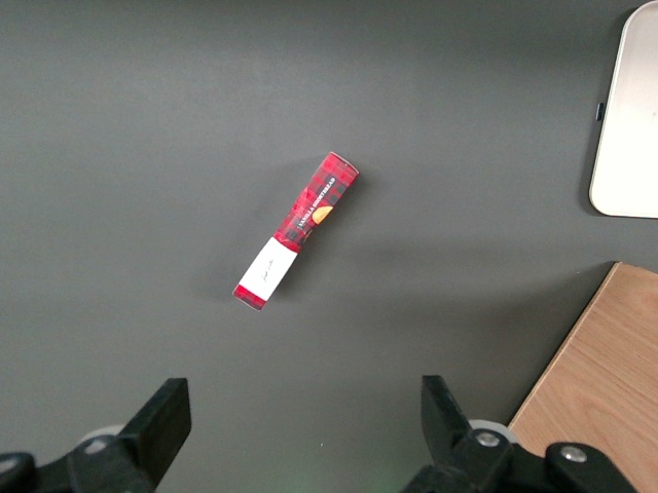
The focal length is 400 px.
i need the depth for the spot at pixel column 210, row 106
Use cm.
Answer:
51.5cm
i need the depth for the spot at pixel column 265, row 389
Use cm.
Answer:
62.0cm
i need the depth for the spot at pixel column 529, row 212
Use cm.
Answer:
55.4cm
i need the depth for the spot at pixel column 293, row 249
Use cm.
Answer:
49.2cm
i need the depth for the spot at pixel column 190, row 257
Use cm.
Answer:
56.5cm
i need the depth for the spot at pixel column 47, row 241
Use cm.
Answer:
55.6cm
